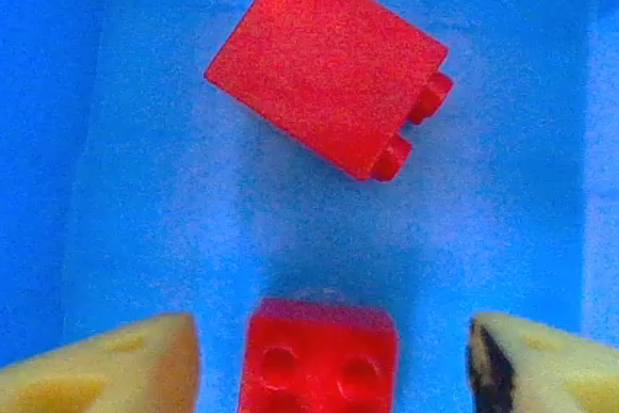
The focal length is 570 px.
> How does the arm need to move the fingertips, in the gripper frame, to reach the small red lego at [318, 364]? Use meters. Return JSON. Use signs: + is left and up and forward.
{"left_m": 0.002, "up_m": -0.024, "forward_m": 0.017}
